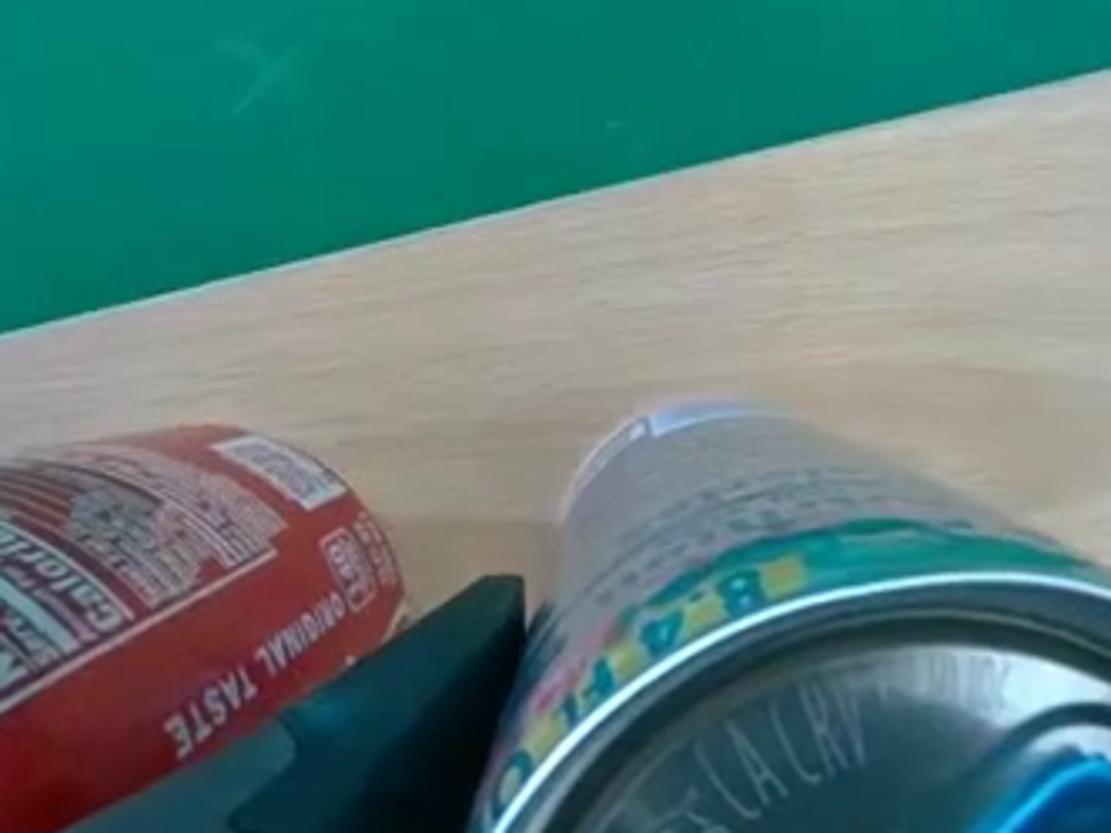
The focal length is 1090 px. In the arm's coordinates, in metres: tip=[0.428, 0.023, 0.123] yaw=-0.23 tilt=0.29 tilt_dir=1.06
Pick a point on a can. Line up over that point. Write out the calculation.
Can: pixel (905, 791)
Spot straight below the gripper: (795, 626)
Offset right in the picture ≈ -0.001 m
Offset up in the picture ≈ 0.001 m
Picture right, in the arm's axes = (cos(yaw), sin(yaw)) = (cos(-0.23), sin(-0.23)) = (0.974, -0.228)
Picture up, in the arm's axes = (-sin(yaw), cos(yaw)) = (0.228, 0.974)
Move = offset right × picture right + offset up × picture up = -0.001 × (0.974, -0.228) + 0.001 × (0.228, 0.974) = (-0.001, 0.001) m
New position = tip + move = (0.428, 0.023) + (-0.001, 0.001) = (0.427, 0.024) m
Distance to move = √((-0.001)² + 0.001²) = 0.001 m
Already lined up (within 0.02 m)? 0.001 < 0.02, so yes
